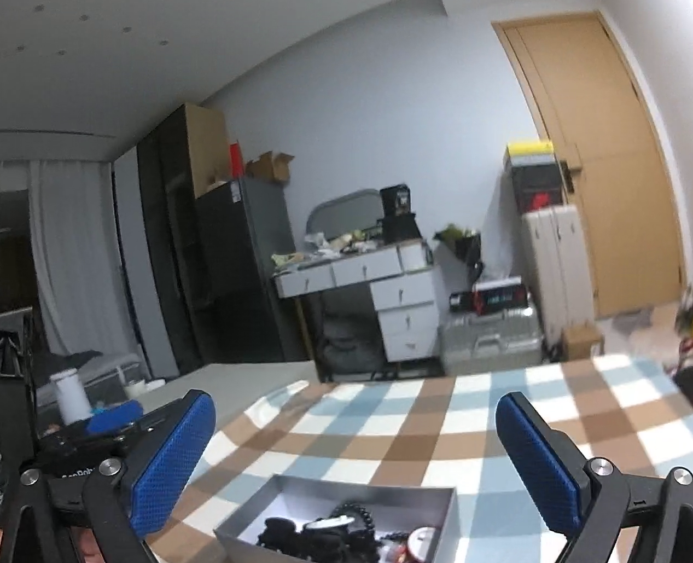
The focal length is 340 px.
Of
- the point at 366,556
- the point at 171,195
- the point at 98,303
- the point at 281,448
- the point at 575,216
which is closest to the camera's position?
the point at 366,556

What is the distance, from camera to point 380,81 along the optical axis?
210.3 cm

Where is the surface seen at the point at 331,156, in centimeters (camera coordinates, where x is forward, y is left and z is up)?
(233.3, 11.5, 90.9)

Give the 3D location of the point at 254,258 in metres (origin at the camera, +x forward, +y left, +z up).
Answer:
(2.106, 0.592, 0.149)

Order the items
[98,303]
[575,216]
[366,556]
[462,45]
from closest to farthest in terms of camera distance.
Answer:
[366,556] < [575,216] < [462,45] < [98,303]

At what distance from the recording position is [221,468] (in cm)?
42.6

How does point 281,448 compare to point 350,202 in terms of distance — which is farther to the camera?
point 350,202

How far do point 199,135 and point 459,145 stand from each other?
2.016 metres

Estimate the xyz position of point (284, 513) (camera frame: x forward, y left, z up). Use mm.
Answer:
(287, 67, -240)

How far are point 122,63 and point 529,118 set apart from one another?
109.57 inches

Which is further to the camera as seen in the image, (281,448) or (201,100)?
(201,100)

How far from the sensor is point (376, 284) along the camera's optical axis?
1831mm

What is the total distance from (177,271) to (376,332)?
1.710 metres

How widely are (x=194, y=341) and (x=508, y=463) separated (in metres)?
2.731

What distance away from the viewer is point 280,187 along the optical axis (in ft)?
8.188

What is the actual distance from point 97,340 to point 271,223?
2.202 meters

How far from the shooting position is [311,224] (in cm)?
239.4

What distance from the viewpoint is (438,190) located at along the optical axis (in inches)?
81.35

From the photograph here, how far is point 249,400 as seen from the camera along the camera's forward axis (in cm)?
59.0

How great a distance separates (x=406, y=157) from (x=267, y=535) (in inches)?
86.92

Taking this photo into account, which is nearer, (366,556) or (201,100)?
(366,556)

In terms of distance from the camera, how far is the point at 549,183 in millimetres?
1453

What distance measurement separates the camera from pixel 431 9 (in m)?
1.848
